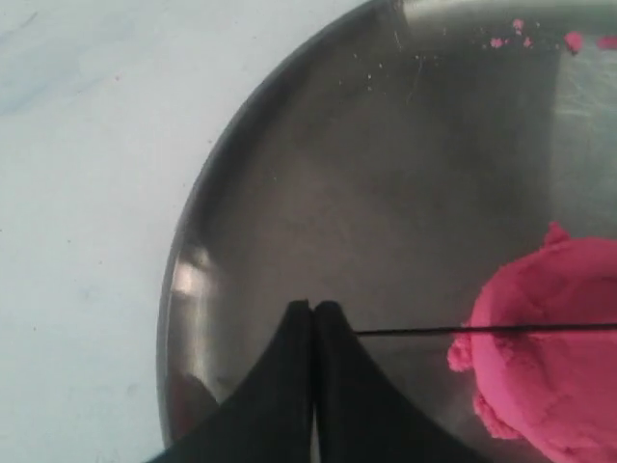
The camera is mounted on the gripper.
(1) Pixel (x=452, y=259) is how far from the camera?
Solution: approx. 0.169 meters
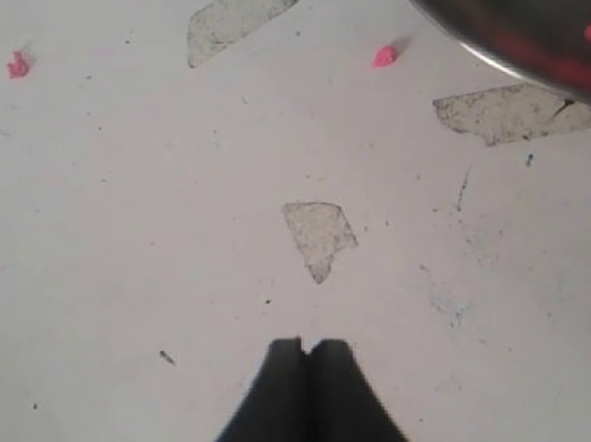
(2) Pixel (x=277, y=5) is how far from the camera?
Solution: approx. 0.286 meters
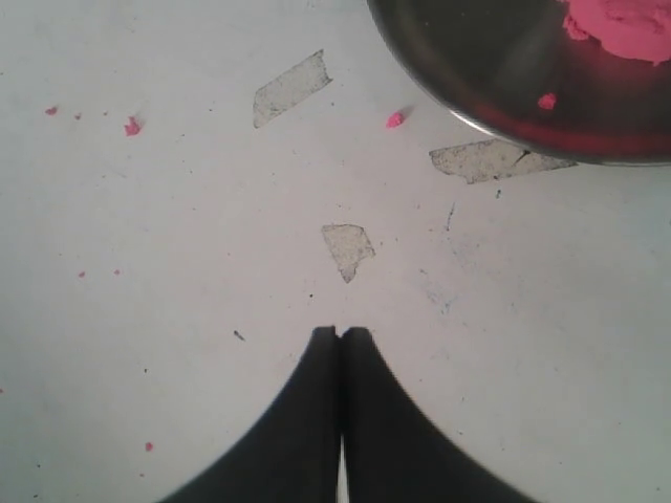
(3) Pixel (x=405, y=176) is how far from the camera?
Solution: approx. 0.265 meters
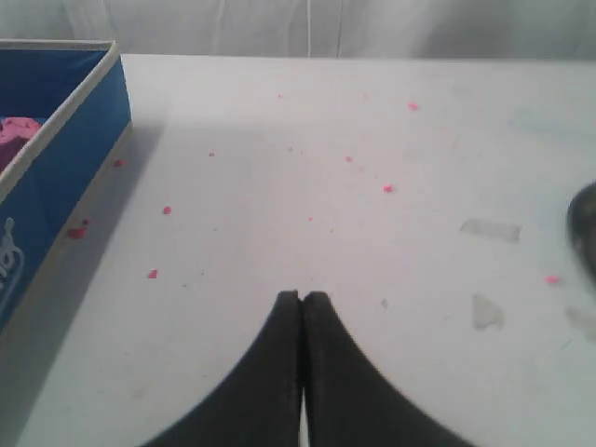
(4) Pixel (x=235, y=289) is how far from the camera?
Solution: approx. 0.332 meters
